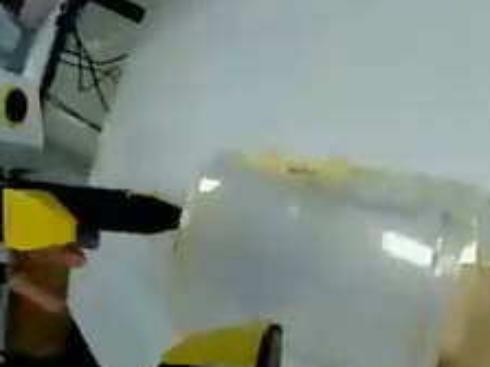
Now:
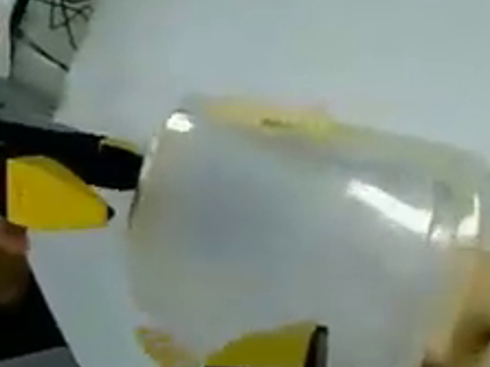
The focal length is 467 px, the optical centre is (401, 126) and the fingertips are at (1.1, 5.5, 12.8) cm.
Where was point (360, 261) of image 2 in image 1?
[375, 287]
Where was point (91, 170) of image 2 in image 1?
[124, 218]
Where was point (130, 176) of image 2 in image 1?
[169, 225]
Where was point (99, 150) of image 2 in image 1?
[129, 197]
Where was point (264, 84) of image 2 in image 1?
[286, 136]
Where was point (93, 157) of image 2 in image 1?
[124, 204]
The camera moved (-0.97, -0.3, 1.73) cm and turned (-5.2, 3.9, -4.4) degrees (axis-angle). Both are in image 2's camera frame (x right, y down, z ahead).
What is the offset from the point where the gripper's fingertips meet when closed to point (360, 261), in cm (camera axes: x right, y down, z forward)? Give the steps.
In image 1: (375, 287)
Lens distortion: too large to triangulate
Estimated depth: about 13.9 cm
Right of the camera: about -1.3 cm
Down from the camera: about 4.2 cm
Offset = (right, down, depth) - fingertips = (-1.3, 4.2, 13.9) - (1.1, 5.5, 12.8) = (-2.4, -1.3, 1.1) cm
Between the fingers? maybe
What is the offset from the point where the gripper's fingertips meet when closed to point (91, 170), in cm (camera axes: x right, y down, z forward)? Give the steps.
In image 1: (124, 218)
Lens distortion: too large to triangulate
Estimated depth: about 20.7 cm
Right of the camera: about -16.5 cm
Down from the camera: about 2.3 cm
Offset = (right, down, depth) - fingertips = (-16.5, 2.3, 20.7) - (1.1, 5.5, 12.8) = (-17.6, -3.2, 7.9) cm
Between the fingers? no
